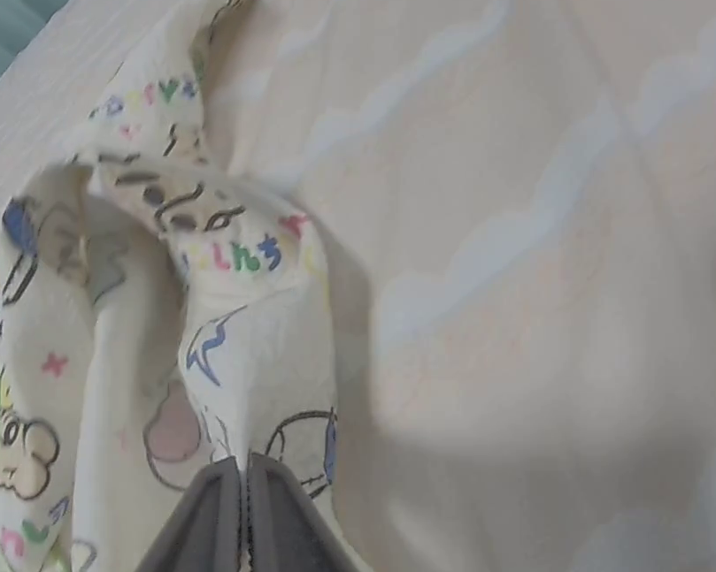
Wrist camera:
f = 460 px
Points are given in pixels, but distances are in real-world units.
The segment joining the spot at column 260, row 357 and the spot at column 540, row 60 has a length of five inches.
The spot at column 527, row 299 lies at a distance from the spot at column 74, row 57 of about twenty-three inches.
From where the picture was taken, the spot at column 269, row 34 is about eight inches away.
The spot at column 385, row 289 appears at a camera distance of five inches.
